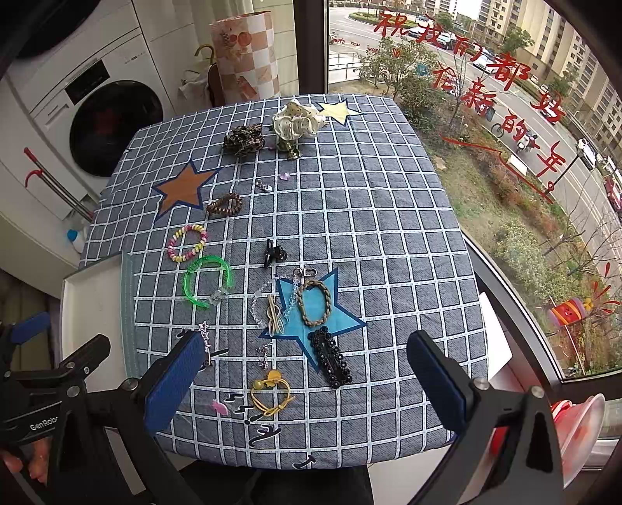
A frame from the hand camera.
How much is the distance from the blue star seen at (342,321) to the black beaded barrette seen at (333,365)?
5.9 cm
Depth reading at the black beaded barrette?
27.9 cm
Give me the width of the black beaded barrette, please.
3.0 cm
